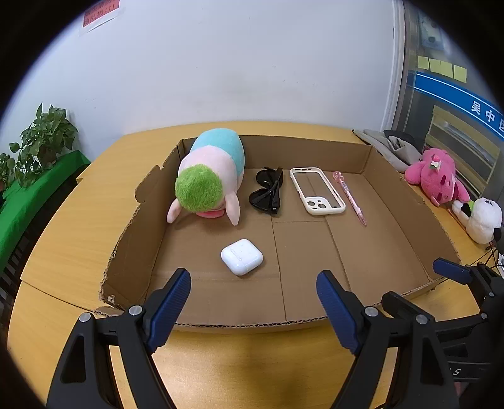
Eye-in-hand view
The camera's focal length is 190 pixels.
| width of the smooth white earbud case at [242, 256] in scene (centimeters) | 4.3 |
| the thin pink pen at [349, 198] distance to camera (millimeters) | 348 |
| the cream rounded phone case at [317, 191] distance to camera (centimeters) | 37.1 |
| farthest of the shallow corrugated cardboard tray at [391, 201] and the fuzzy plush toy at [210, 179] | shallow corrugated cardboard tray |
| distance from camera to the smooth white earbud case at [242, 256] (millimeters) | 227 |
